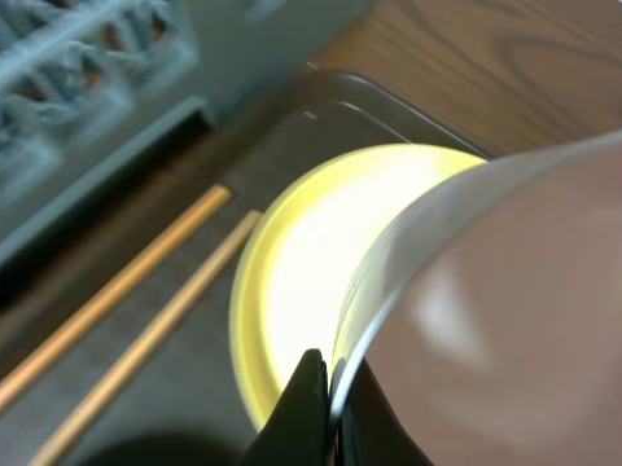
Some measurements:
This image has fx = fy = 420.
Which object, pixel [509, 100] or pixel [183, 315], has more distance to the camera? Tell me briefly.
Pixel [509, 100], I'd say.
Need depth of the plate located at [296, 259] from the camera. (in cm) Tell me briefly.
21.6 cm from the camera.
distance from pixel [38, 158] to the plate located at [296, 259] (cm)? Tell me briefly.
Approximately 12.2 cm.
depth from camera for pixel [38, 158]
(in cm) Tell me briefly.
Roughly 17.8 cm.
